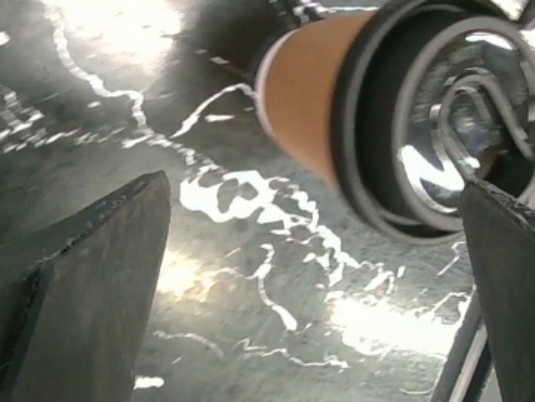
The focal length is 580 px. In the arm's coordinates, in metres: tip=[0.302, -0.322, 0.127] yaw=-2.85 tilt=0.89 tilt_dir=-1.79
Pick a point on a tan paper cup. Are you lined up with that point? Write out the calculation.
Tan paper cup: at (300, 68)
Spot straight below the gripper: (182, 135)
Error right in the image ≈ 0.029 m
Error up in the image ≈ 0.030 m
Image right, in the arm's axes = (cos(yaw), sin(yaw)) = (cos(-2.85), sin(-2.85)) = (-0.958, -0.287)
Image up, in the arm's axes = (-sin(yaw), cos(yaw)) = (0.287, -0.958)
Move = error right × image right + error up × image up = 0.029 × (-0.958, -0.287) + 0.030 × (0.287, -0.958) = (-0.019, -0.037) m
Target = tip + move = (0.302, -0.322) + (-0.019, -0.037) = (0.283, -0.359) m
Length of the move = √((-0.019)² + (-0.037)²) = 0.042 m
Lined up (within 0.02 m)? 0.042 ≥ 0.02, so no
